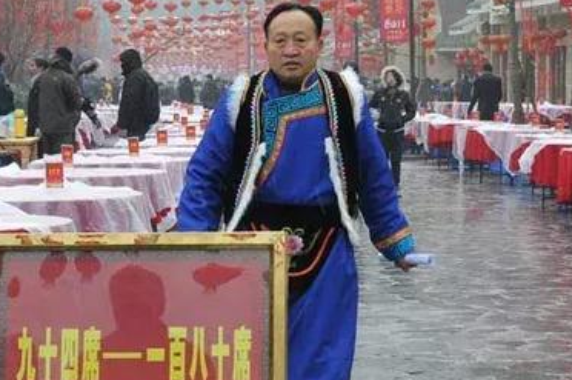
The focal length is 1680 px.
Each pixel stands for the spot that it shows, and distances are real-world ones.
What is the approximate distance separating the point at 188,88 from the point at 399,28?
31.9 feet

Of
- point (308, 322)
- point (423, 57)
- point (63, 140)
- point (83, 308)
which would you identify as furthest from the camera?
point (423, 57)

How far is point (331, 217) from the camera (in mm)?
5611

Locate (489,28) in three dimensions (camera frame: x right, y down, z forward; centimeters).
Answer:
(755, -598, 6196)

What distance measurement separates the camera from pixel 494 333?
10640 mm

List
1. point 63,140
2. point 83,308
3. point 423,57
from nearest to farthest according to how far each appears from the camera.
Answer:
point 83,308 → point 63,140 → point 423,57

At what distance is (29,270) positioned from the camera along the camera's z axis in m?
4.07

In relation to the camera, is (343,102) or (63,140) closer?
(343,102)

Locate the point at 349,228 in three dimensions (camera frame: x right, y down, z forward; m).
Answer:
(0.21, 0.13, 5.61)

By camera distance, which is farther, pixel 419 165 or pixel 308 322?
pixel 419 165

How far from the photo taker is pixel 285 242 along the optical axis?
4118 mm

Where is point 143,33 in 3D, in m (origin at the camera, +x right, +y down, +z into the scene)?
(-5.53, -6.10, 65.31)

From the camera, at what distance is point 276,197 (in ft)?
18.4

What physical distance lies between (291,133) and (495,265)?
908 centimetres

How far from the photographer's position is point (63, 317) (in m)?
4.05

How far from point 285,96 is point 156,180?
8.05m

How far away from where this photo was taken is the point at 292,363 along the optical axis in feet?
17.8

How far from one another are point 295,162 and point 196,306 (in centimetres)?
160

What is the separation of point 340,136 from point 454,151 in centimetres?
2293

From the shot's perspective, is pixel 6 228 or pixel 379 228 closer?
pixel 379 228

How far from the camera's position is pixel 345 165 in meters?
5.64

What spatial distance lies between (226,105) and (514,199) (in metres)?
16.9

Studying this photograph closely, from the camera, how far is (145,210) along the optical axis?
11.4 m
